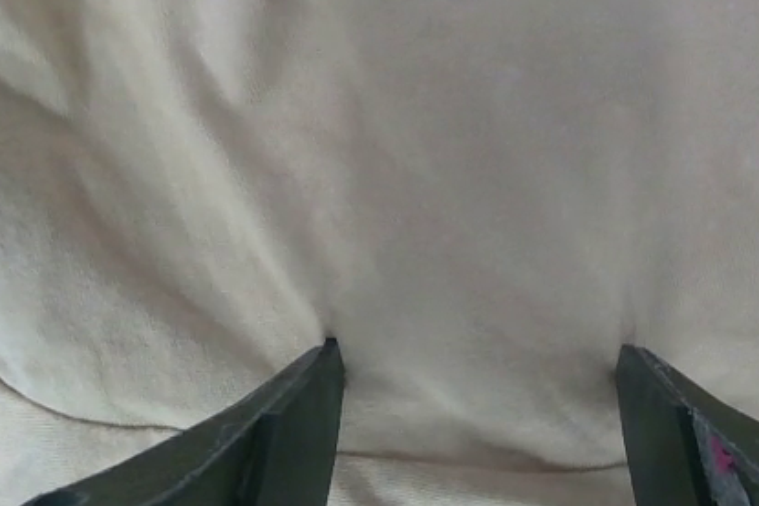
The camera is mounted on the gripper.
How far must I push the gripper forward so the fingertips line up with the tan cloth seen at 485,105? Around 0.031 m forward.
